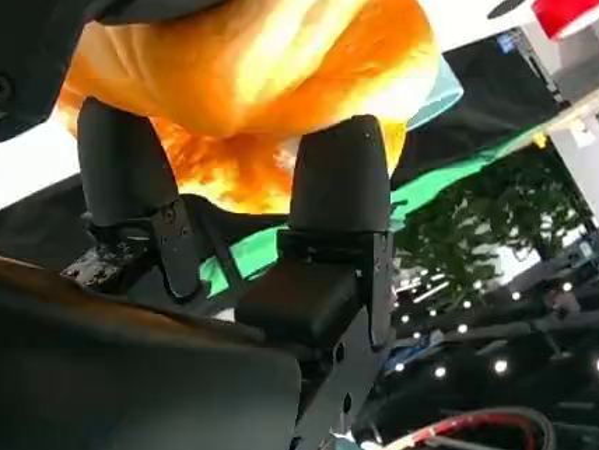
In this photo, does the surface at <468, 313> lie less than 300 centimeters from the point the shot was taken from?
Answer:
No
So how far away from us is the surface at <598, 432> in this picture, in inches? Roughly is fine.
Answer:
Somewhere near 152 inches.
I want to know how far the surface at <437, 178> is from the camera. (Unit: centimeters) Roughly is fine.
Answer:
104 centimeters, roughly.
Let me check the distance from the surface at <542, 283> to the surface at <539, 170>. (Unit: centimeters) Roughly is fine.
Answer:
Around 142 centimeters.
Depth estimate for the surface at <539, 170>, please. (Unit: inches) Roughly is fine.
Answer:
Its depth is about 155 inches.
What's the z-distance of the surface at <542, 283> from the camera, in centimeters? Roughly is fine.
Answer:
I'd say 491 centimeters.
